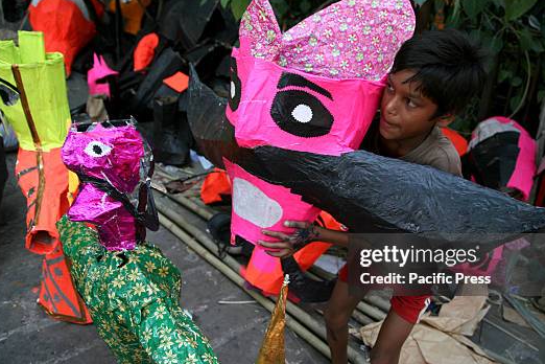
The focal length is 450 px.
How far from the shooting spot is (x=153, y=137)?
4219 mm

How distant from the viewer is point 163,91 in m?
4.40

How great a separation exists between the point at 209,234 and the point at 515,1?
2.23 m

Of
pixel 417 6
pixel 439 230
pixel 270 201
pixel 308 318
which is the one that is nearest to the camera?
pixel 439 230

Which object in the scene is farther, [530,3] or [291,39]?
[530,3]

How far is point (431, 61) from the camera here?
1.22 meters

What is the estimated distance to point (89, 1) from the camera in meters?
5.68

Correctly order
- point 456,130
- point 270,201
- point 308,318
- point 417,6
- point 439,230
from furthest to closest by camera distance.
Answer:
point 456,130 > point 308,318 > point 417,6 > point 270,201 > point 439,230

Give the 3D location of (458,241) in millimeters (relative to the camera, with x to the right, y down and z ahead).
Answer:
(522, 165, 1236)

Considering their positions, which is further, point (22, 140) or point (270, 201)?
point (22, 140)

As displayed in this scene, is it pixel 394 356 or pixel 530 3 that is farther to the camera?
pixel 530 3

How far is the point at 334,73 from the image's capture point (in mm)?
1249

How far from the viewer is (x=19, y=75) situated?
188cm

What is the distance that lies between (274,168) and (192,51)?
3.73m

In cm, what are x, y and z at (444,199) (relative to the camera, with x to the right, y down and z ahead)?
(47, 5, 120)

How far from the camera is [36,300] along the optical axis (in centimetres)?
244

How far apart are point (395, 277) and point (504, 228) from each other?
0.40m

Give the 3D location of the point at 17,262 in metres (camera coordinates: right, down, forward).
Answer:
(-1.52, 0.48, 2.73)

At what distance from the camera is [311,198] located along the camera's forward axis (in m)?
1.37

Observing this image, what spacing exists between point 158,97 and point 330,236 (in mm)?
3188

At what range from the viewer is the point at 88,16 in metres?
5.66

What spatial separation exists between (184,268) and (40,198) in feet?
3.50

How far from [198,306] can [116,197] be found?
4.67 feet
